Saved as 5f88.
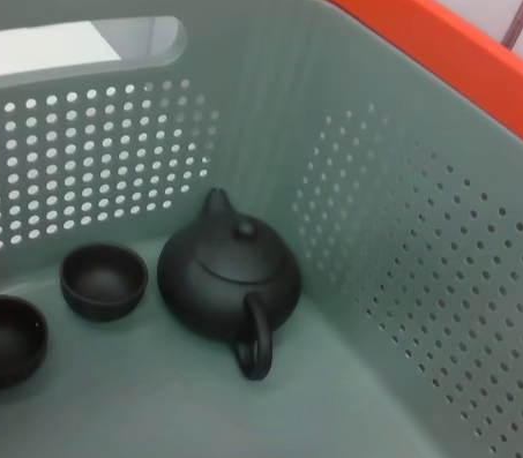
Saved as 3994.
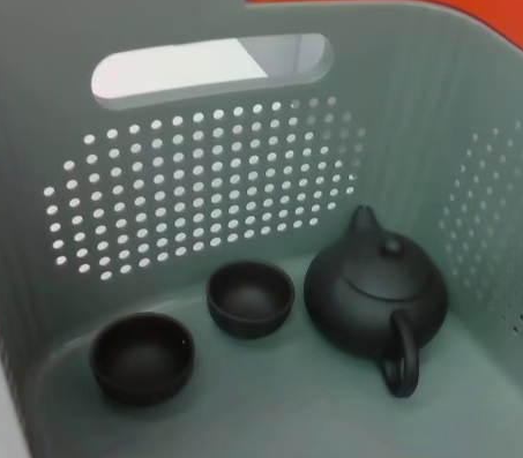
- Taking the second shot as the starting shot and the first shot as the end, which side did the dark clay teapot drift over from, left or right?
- Right
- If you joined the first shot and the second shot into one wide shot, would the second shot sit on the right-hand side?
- No
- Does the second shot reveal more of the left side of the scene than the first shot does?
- Yes
